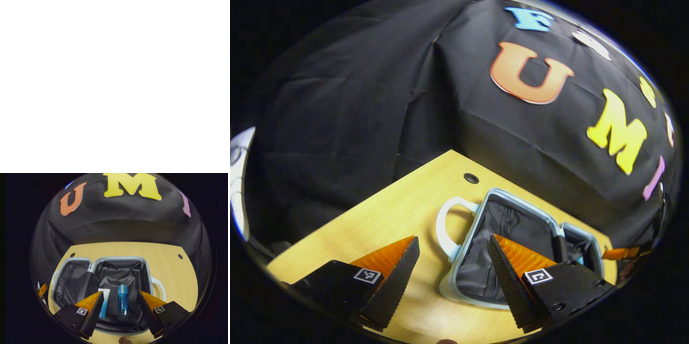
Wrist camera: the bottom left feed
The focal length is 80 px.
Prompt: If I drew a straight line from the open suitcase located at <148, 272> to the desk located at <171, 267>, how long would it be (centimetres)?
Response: 22.6 cm.

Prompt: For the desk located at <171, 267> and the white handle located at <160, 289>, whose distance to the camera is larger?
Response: The desk.

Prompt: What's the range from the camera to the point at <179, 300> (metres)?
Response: 0.210 m.

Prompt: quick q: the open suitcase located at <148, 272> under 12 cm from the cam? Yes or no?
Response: No.

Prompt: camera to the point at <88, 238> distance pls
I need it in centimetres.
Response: 56.7 cm.

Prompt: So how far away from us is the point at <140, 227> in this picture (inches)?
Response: 20.4 in.

